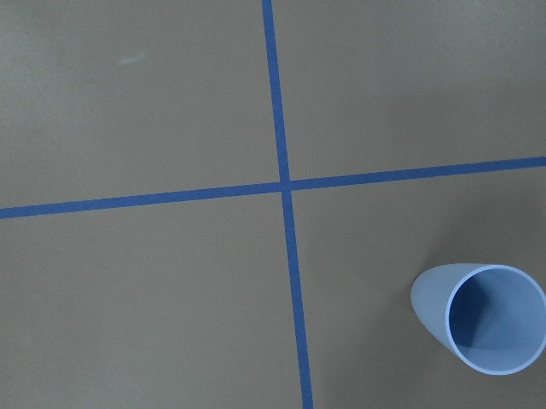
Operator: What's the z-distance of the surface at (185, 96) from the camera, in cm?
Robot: 39.7 cm.
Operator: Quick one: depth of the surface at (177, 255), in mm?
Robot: 390 mm.
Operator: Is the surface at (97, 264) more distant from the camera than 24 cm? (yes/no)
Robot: Yes.
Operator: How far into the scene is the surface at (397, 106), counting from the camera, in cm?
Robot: 39.9 cm.
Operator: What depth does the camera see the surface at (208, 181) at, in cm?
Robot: 39.4 cm.
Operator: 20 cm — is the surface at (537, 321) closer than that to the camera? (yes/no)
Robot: No.
